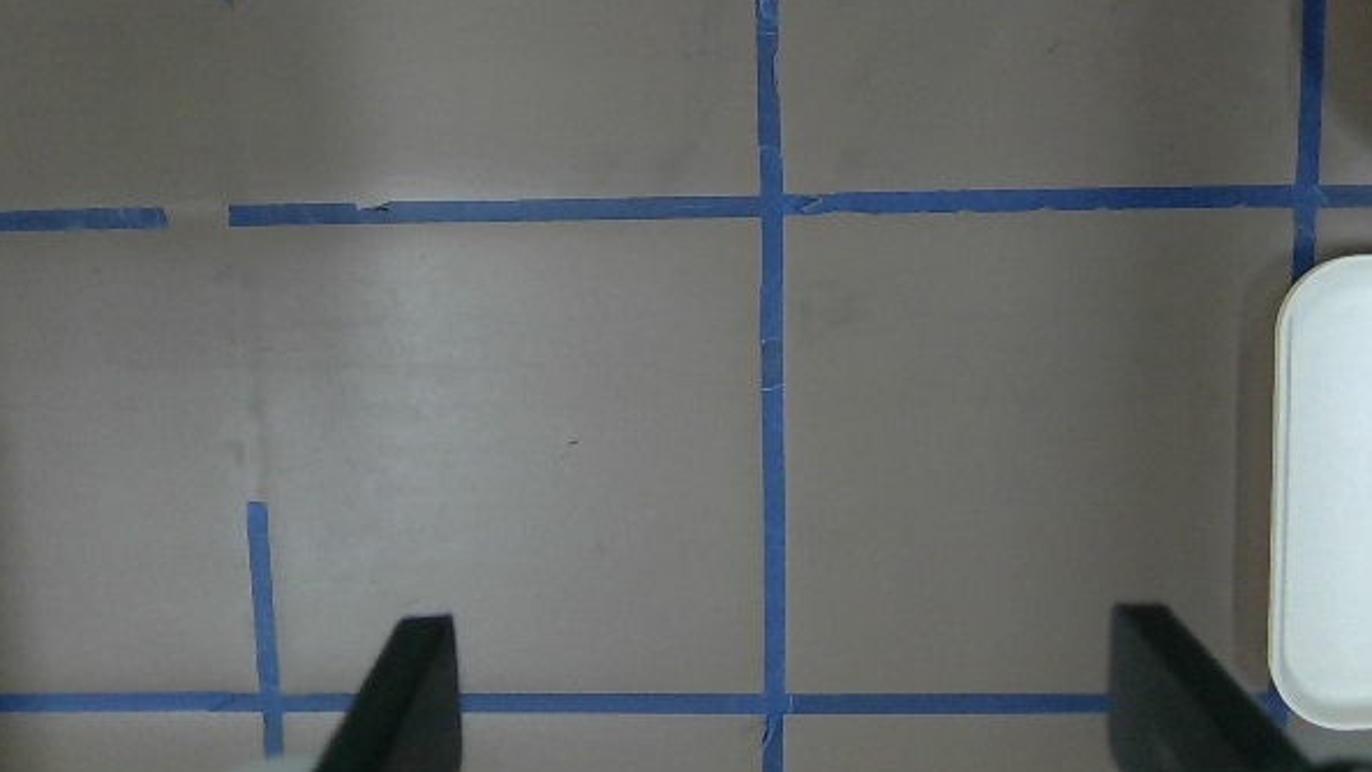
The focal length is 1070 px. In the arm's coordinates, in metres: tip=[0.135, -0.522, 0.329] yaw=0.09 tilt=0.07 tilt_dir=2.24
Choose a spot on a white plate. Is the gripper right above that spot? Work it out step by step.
White plate: at (1352, 407)
Where the gripper would land: (754, 334)
Error right in the image ≈ 0.270 m
Error up in the image ≈ -0.036 m
Image right, in the arm's axes = (cos(yaw), sin(yaw)) = (cos(0.09), sin(0.09)) = (0.996, 0.090)
Image up, in the arm's axes = (-sin(yaw), cos(yaw)) = (-0.090, 0.996)
Move = error right × image right + error up × image up = 0.270 × (0.996, 0.090) + (-0.036) × (-0.090, 0.996) = (0.272, -0.012) m
New position = tip + move = (0.135, -0.522) + (0.272, -0.012) = (0.407, -0.534) m
Distance to move = √(0.272² + (-0.012)²) = 0.272 m
Lined up (within 0.02 m)? 0.272 ≥ 0.02, so no
